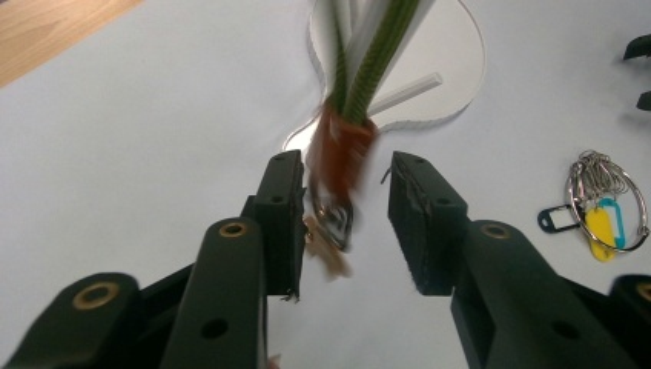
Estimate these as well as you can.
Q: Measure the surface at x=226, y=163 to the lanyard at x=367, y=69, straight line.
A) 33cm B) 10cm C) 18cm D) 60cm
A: C
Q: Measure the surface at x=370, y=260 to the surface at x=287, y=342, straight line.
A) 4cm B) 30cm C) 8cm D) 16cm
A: C
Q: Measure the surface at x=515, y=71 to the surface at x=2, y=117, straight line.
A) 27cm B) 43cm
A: B
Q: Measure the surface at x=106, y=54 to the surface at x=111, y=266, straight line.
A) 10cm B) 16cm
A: B
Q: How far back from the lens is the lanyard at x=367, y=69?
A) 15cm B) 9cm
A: B
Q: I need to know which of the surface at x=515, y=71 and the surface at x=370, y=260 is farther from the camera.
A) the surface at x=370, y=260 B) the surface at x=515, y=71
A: B
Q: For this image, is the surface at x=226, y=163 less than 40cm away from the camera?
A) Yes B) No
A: A
